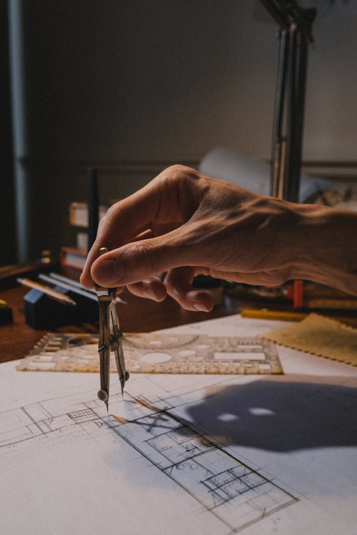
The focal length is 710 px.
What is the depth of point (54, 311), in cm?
68.1
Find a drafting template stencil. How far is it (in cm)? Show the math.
Pixel: (158, 354)
Edge pixels: (25, 358), (278, 358)
Size in the image = 278 - 25 = 253 px
True size: about 22.0 cm
Distance from the camera = focal length * true size / size in the image = 710 * 22.0 / 253 = 61.7 cm
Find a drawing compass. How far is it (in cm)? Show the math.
Pixel: (110, 338)
Edge pixels: (104, 247), (108, 409)
Size in the image = sqrt((108 - 104)^2 + (409 - 247)^2) = 162 px
True size: about 11.7 cm
Distance from the camera = focal length * true size / size in the image = 710 * 11.7 / 162 = 51.3 cm
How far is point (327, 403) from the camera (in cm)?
53.5
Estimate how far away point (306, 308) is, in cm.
75.5
